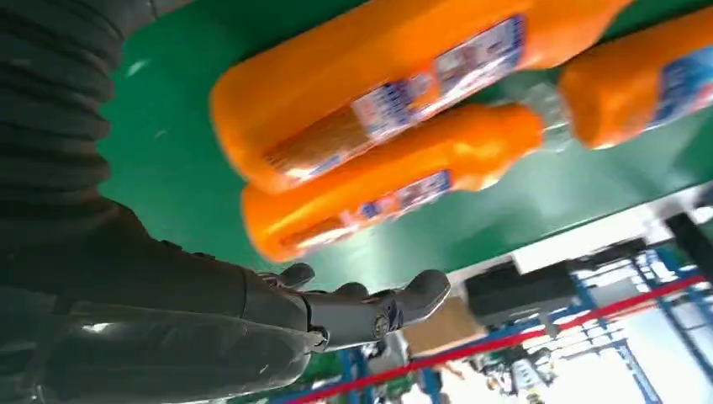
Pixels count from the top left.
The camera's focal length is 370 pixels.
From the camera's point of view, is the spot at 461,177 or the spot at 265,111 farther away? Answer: The spot at 461,177.
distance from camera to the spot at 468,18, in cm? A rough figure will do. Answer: 20 centimeters.
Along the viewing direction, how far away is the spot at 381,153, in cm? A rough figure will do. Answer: 31 centimeters.
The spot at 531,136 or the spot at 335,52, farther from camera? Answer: The spot at 531,136.
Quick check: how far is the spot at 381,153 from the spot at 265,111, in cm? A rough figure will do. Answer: 12 centimeters.
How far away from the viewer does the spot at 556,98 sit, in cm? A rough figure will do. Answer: 33 centimeters.
